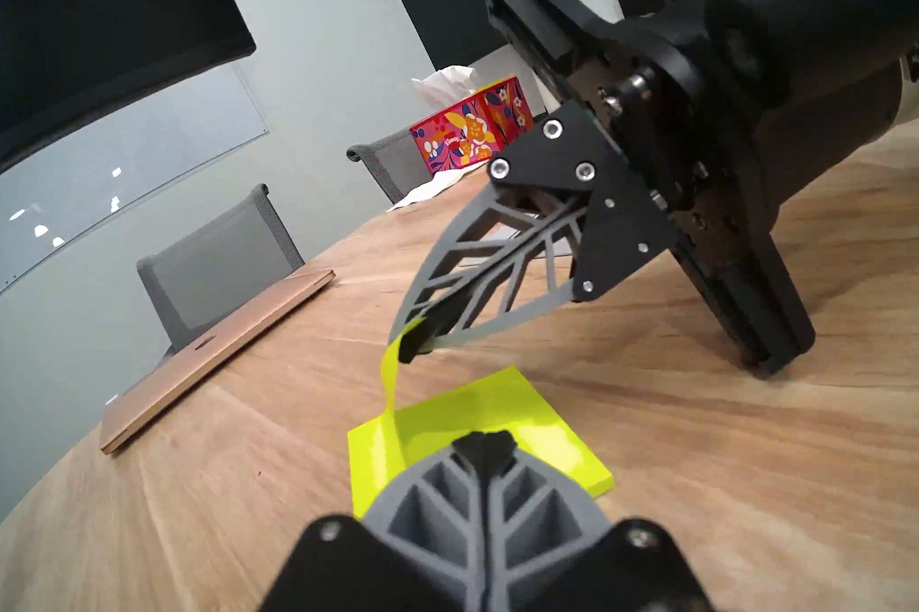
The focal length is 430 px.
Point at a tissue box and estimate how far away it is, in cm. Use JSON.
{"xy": [475, 126], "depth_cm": 79.9}
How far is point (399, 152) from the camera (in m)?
1.002
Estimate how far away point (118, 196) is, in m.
1.830
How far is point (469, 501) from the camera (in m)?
0.083
